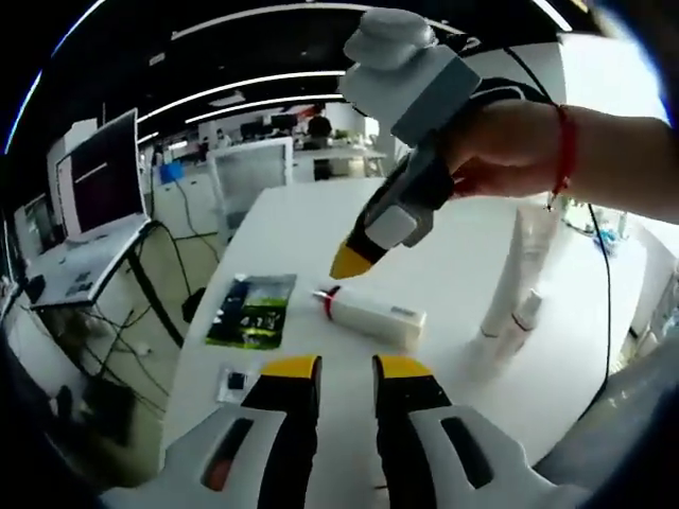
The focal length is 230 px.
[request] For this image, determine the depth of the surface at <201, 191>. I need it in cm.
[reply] The camera is 213.0 cm from the surface at <201, 191>.
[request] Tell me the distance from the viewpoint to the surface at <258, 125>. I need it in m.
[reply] The surface at <258, 125> sits about 4.183 m away.
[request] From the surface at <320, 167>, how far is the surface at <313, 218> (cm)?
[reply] My estimate is 298.8 cm.
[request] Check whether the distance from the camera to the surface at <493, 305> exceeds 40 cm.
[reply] No.
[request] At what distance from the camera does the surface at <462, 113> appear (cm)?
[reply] It's roughly 9.5 cm from the lens.
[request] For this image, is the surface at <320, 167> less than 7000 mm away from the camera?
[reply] Yes.
